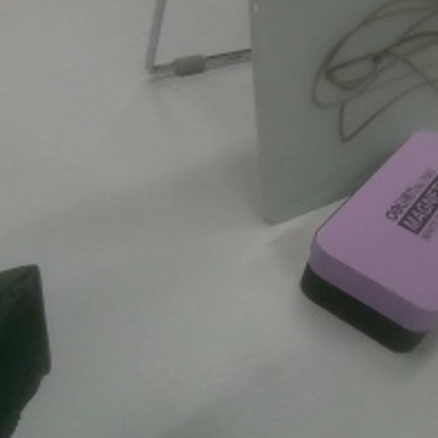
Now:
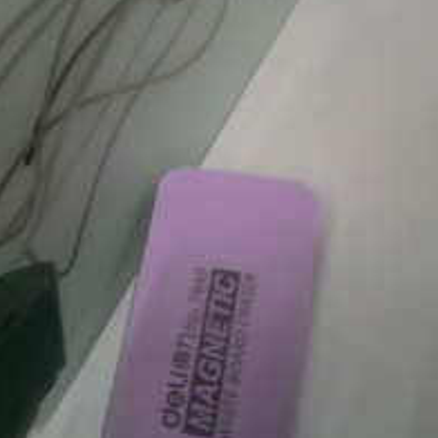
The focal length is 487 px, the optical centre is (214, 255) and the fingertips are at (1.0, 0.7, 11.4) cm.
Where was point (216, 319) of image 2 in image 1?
[435, 191]
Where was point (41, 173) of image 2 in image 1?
[374, 71]
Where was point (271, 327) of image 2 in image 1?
out of view
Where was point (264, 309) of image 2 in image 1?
out of view
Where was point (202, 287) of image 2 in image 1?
[430, 176]
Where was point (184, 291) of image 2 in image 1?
[418, 173]
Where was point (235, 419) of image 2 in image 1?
[434, 234]
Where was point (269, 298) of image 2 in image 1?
out of view
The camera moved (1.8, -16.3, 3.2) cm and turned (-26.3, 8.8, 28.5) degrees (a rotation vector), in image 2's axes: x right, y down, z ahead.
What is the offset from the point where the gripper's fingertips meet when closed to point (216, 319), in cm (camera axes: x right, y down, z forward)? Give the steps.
Same point in image 1: (435, 191)
Lens distortion: small
With the camera's turn undone = (435, 191) rotated by (26.3, -8.8, -28.5) degrees = (265, -157)
Parallax in y = -157 - 319 = -476 px
Pixels from centre = -157 - 255 = -412 px
Depth = (focal length * move down - pixels from centre * move ahead) / parallax = (487 * (-16.3) - (-412) * 3.2) / (-476) = (-7938.1 - (-1318.4)) / (-476) = -6619.7 / (-476) = 13.9 cm
Right of the camera = (x - centre x) * depth / focal length = (216 - 214) * 13.9 / 487 = 0.1 cm
Down from the camera = (y - centre y) * depth / focal length = (319 - 255) * 13.9 / 487 = 1.8 cm
Offset = (right, down, depth) - fingertips = (0.1, 1.8, 13.9) - (1.0, 0.7, 11.4) = (-0.9, 1.1, 2.5) cm
Would closing now pinch that exact spot? no
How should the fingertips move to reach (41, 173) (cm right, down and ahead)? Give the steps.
Same point in image 1: (374, 71)
Lens distortion: small
With the camera's turn undone = (374, 71) rotated by (26.3, -8.8, -28.5) degrees = (129, -312)
Parallax in y = -312 - 173 = -485 px
Pixels from centre = -312 - 255 = -567 px
Depth = (focal length * move down - pixels from centre * move ahead) / parallax = (487 * (-16.3) - (-567) * 3.2) / (-485) = (-7938.1 - (-1814.4)) / (-485) = -6123.7 / (-485) = 12.6 cm
Right of the camera = (x - centre x) * depth / focal length = (41 - 214) * 12.6 / 487 = -4.5 cm
Down from the camera = (y - centre y) * depth / focal length = (173 - 255) * 12.6 / 487 = -2.1 cm
Offset = (right, down, depth) - fingertips = (-4.5, -2.1, 12.6) - (1.0, 0.7, 11.4) = (-5.5, -2.8, 1.2) cm
Would closing now pinch that exact spot? no
